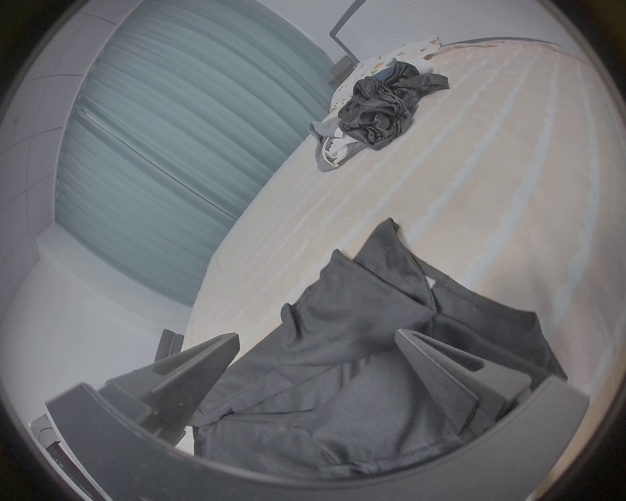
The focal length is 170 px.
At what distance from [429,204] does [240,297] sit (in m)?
0.461

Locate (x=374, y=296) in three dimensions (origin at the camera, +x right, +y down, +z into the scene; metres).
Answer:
(0.061, 0.045, 0.160)

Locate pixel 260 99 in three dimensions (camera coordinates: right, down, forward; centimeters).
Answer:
(-43.1, -124.4, 106.0)

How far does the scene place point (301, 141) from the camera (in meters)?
1.346

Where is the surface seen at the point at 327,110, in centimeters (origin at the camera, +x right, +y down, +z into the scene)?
(13.7, -125.9, 123.3)

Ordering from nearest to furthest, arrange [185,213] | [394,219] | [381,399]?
[381,399], [394,219], [185,213]

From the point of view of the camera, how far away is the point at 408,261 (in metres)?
0.149

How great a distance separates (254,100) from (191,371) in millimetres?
1680

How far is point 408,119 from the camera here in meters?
0.256

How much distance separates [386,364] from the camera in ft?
0.374

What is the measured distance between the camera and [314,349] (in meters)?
0.180

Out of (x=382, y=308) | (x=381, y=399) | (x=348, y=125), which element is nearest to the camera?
(x=381, y=399)

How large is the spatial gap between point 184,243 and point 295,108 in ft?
5.708

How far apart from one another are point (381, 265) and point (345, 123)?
320 mm

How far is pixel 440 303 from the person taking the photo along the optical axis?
0.116m

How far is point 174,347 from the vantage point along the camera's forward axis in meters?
1.559

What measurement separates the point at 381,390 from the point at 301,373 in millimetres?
97

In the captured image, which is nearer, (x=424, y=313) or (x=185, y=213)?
(x=424, y=313)

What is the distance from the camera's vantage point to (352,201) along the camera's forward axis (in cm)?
28.5

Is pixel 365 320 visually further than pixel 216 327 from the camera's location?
No

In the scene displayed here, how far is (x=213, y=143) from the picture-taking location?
1166mm

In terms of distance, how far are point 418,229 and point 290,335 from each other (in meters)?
0.208

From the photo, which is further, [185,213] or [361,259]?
[185,213]
